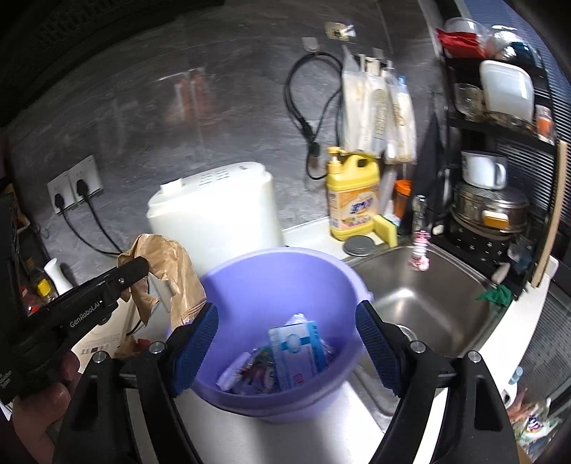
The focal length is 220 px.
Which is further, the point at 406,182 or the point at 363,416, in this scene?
the point at 406,182

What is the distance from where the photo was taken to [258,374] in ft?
0.737

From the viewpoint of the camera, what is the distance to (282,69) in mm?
392

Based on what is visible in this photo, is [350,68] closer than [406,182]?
Yes

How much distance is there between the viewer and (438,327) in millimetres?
438

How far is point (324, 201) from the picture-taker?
0.587m

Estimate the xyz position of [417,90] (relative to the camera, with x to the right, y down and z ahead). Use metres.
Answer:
(0.376, -0.442, 0.426)

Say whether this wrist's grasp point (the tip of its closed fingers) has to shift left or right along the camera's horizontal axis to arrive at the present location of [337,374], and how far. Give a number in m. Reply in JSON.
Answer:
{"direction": "right", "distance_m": 0.034}

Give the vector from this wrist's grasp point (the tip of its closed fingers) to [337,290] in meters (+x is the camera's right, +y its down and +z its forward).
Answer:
(0.056, 0.014, 0.105)

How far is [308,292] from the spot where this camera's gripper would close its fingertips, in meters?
0.152

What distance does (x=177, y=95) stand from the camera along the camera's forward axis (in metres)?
0.347

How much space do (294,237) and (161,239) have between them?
0.436 metres

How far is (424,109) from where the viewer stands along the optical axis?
0.444 metres

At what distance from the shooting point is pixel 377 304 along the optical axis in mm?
540

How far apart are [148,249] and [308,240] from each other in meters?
0.467

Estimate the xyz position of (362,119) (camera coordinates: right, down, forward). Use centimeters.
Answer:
(18.2, -29.8, 43.7)

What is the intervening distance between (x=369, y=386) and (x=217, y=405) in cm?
22.0

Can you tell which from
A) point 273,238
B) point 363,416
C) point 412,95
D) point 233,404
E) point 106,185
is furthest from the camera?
point 412,95

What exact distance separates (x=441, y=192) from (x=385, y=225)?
0.205m

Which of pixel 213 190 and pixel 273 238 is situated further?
pixel 273 238

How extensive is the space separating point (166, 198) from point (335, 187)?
0.372 metres

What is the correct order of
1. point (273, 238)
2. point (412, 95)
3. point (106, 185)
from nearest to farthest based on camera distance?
point (273, 238), point (106, 185), point (412, 95)

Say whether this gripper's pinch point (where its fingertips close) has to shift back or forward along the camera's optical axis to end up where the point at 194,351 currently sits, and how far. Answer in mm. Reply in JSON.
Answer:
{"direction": "back", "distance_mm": 46}

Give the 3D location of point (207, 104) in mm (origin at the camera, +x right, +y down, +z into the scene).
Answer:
(-168, -303, 382)

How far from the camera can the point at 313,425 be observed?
21.0cm

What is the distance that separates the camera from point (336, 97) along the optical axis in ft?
1.513

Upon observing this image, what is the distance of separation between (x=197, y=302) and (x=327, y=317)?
170mm
